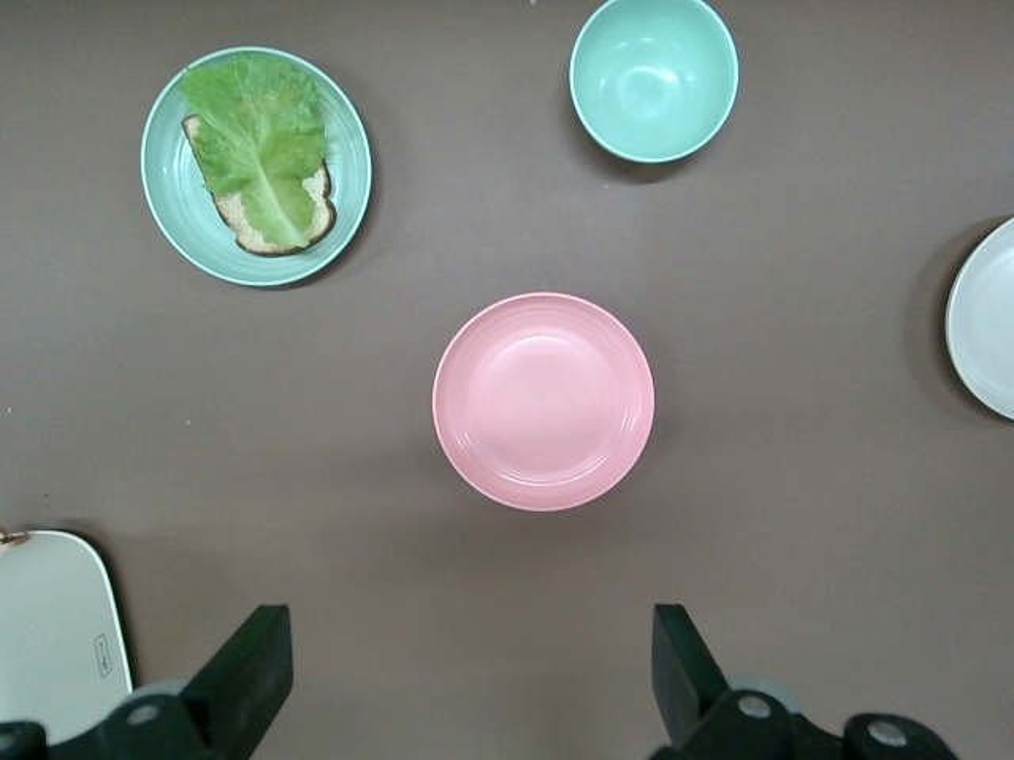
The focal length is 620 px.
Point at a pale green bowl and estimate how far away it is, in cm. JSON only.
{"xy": [653, 62], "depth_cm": 52.4}
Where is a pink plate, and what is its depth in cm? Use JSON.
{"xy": [544, 391], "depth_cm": 57.0}
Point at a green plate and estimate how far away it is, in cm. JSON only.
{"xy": [181, 205], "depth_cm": 53.8}
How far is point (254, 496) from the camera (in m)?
0.59
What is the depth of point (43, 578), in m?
0.58
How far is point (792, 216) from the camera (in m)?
0.55
